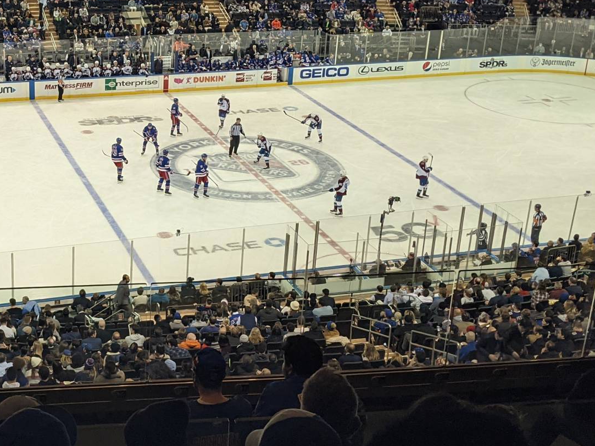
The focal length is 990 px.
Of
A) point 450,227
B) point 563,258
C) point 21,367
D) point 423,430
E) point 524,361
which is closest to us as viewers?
point 423,430

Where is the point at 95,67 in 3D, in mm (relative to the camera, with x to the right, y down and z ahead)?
(-7279, -5619, 34885)

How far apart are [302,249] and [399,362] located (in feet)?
24.1

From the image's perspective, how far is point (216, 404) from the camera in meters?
5.24

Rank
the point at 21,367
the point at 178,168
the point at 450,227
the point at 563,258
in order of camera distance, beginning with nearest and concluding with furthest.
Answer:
the point at 21,367
the point at 563,258
the point at 450,227
the point at 178,168

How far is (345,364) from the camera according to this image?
34.7 ft

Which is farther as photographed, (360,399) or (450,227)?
(450,227)

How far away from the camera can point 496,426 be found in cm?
399

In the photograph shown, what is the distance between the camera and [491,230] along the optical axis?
1927cm

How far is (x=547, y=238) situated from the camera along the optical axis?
897 inches

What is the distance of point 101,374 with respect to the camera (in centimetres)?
1172

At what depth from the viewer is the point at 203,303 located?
15.5 metres

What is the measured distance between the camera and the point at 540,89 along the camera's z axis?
3863 cm

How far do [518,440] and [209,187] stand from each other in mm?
22189

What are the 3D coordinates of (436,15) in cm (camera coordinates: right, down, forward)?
(597, -905, 4361)

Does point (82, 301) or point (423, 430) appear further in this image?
point (82, 301)

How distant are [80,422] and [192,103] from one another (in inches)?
1192

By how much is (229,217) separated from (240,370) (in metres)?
11.8

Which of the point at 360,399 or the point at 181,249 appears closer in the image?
the point at 360,399

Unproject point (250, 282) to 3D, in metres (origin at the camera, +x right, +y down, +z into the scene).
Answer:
(-0.80, 1.01, 16.81)

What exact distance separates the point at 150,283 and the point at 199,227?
18.6 ft

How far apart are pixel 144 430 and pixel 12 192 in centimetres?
2148

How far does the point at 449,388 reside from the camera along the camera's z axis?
7320 mm
